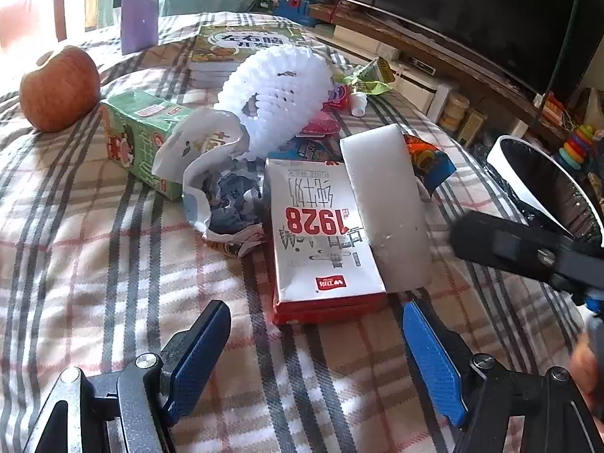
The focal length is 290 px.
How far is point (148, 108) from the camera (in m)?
0.15
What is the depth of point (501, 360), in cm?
14.4
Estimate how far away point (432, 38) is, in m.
1.01
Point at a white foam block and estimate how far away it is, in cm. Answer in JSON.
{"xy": [388, 200], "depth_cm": 12.8}
